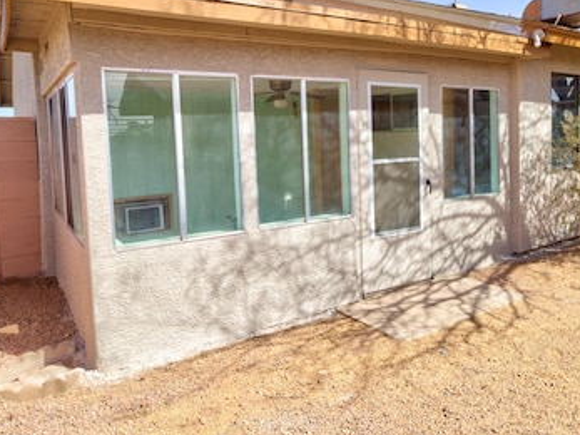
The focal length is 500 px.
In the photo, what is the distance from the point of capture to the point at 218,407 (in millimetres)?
3584

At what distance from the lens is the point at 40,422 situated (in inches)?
143

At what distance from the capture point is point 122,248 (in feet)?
13.6

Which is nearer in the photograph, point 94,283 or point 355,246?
point 94,283

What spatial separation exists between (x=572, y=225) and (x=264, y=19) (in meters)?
5.63

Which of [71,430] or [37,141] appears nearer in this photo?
[71,430]

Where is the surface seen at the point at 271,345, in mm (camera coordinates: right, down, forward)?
(-124, 1069, 4482)

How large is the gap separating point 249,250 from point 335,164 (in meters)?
1.19

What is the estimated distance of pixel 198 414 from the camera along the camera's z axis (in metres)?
3.53

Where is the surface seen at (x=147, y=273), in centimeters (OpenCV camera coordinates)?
(-106, 41, 421)

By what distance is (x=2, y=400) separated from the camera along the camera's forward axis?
13.0 ft

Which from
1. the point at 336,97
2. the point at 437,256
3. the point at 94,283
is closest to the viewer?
the point at 94,283

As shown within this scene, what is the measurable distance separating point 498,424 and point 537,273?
10.8 feet

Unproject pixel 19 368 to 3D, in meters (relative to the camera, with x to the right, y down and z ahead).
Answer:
(-2.00, 1.12, 4.39)

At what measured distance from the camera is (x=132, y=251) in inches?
164

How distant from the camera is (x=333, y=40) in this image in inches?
182

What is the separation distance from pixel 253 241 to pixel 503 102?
3796mm

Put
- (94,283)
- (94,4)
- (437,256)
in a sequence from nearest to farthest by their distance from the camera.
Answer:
(94,4), (94,283), (437,256)

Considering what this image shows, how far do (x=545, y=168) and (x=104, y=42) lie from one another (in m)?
5.60

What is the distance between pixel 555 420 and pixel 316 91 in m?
3.31

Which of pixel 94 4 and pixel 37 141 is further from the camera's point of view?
pixel 37 141

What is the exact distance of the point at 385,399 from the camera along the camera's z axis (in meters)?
3.43

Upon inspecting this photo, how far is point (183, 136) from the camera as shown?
4.26 metres
